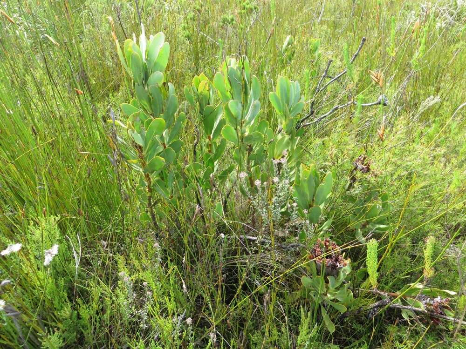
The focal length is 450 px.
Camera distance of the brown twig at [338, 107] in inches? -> About 46.4 inches
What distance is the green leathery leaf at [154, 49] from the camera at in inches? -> About 39.6 inches
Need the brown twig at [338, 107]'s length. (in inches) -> About 9.6 inches
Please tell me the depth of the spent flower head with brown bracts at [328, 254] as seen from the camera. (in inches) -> About 37.1 inches
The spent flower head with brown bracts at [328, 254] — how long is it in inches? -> About 3.2 inches
